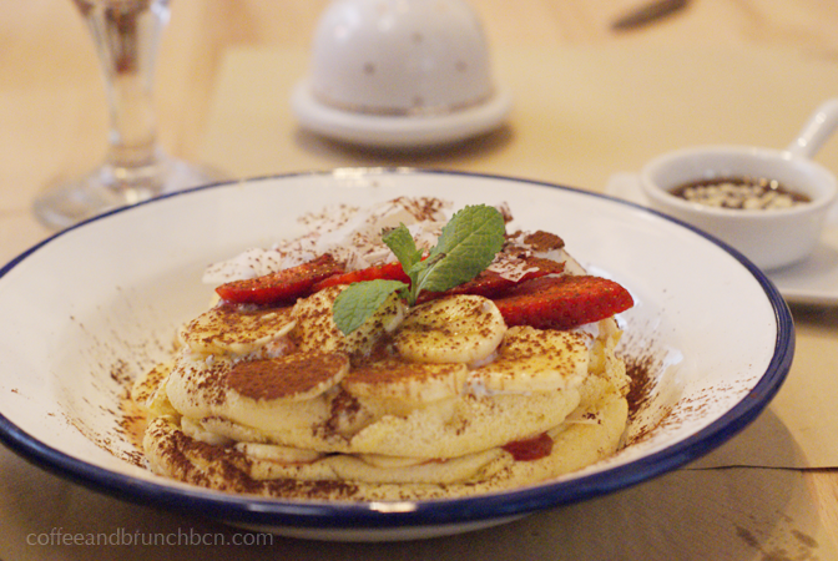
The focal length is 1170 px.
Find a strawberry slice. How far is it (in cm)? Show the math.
Pixel: (496, 281)
Edges: (419, 301), (564, 264)
Size in the image = √((564 - 419)² + (301 - 264)²) = 150 px
True size ≈ 4.2 cm
Distance from the camera = focal length · true size / size in the image = 1170 · 4.2 / 150 = 32.8 cm
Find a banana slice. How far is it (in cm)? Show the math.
Pixel: (405, 380)
Edges: (341, 383), (464, 380)
Size in the image = √((464 - 341)² + (383 - 380)²) = 123 px
True size ≈ 3.0 cm
Distance from the camera = focal length · true size / size in the image = 1170 · 3.0 / 123 = 28.5 cm
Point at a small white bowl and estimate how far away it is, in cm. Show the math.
Pixel: (747, 223)
Edges: (642, 171), (822, 221)
Size in the image = √((822 - 642)² + (221 - 171)²) = 187 px
True size ≈ 7.0 cm
Distance from the camera = focal length · true size / size in the image = 1170 · 7.0 / 187 = 43.8 cm
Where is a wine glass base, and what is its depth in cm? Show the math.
Pixel: (115, 191)
Edges: (33, 208), (220, 173)
Size in the image = √((220 - 33)² + (208 - 173)²) = 190 px
True size ≈ 8.6 cm
Distance from the camera = focal length · true size / size in the image = 1170 · 8.6 / 190 = 53.0 cm
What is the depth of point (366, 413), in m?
0.29
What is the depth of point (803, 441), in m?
0.34
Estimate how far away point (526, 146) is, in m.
0.60
